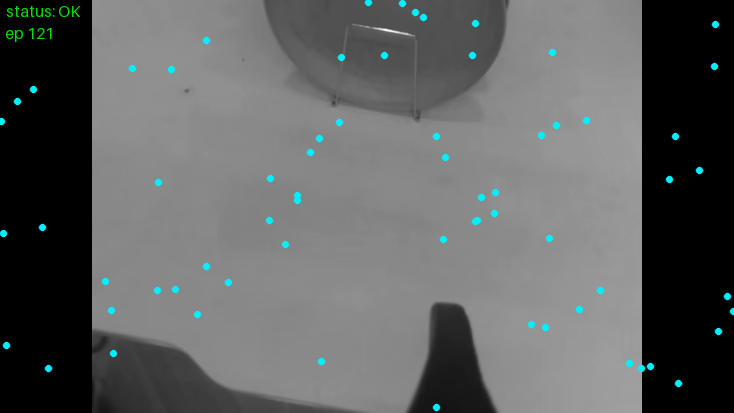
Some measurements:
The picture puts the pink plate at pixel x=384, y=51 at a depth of 51 centimeters.
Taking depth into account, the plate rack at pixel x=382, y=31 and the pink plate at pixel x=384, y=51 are 2 centimeters apart.
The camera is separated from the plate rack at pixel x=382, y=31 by 50 centimeters.
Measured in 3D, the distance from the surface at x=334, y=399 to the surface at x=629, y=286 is 26 centimeters.
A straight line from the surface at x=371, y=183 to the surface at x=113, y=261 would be 23 centimeters long.
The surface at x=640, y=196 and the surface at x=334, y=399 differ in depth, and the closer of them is the surface at x=334, y=399.
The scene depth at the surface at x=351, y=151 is 50 centimeters.
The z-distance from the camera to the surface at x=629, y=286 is 45 centimeters.
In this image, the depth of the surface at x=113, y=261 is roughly 44 centimeters.
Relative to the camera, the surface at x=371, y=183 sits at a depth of 48 centimeters.
